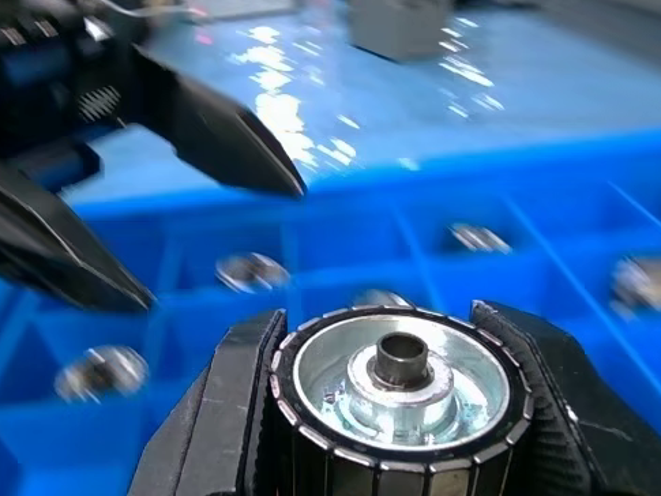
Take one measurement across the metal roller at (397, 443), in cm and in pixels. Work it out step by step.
Real size: about 3.1 cm
Edges: (278, 410), (507, 475)
Apparent size = sqrt((507 - 278)^2 + (475 - 410)^2) = 238 px
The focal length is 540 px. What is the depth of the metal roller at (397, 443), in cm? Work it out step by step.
Distance = focal length * real size / apparent size = 540 * 3.1 / 238 = 7.0 cm
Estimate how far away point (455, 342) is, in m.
0.084
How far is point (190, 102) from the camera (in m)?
0.172
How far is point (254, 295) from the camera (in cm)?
20.9
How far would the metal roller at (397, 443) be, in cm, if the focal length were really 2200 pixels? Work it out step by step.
Distance = focal length * real size / apparent size = 2200 * 3.1 / 238 = 28.7 cm
